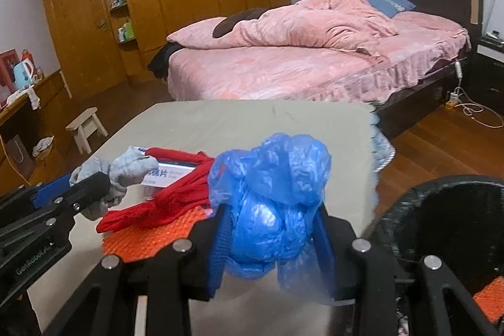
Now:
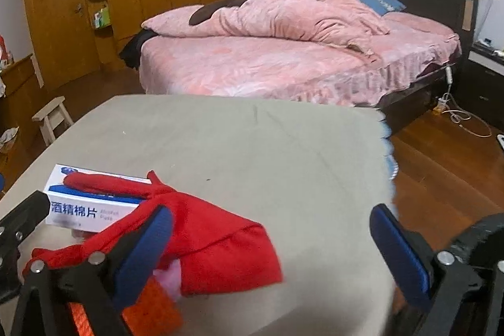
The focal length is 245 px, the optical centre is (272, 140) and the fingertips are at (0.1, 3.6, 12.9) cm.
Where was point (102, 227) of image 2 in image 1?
[169, 183]
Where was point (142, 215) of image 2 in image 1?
[198, 173]
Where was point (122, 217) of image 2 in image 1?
[183, 176]
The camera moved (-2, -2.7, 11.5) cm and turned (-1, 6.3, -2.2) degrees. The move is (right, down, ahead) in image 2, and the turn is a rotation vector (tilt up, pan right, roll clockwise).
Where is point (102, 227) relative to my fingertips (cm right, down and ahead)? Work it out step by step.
Same point in image 1: (169, 183)
Lens distortion: too large to triangulate
Estimated depth ≈ 15.5 cm
Right of the camera ≈ -13.8 cm
Down from the camera ≈ 7.1 cm
Offset = (right, down, depth) - fingertips = (-13.8, 7.1, 15.5) - (0.1, 3.6, 12.9) = (-13.9, 3.5, 2.6) cm
Is that point where the fingertips would close? no
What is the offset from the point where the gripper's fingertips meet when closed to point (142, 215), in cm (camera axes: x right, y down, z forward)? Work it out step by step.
Same point in image 1: (198, 173)
Lens distortion: too large to triangulate
Estimated depth ≈ 16.2 cm
Right of the camera ≈ -9.9 cm
Down from the camera ≈ 5.7 cm
Offset = (right, down, depth) - fingertips = (-9.9, 5.7, 16.2) - (0.1, 3.6, 12.9) = (-10.0, 2.1, 3.3) cm
Is that point where the fingertips would close? no
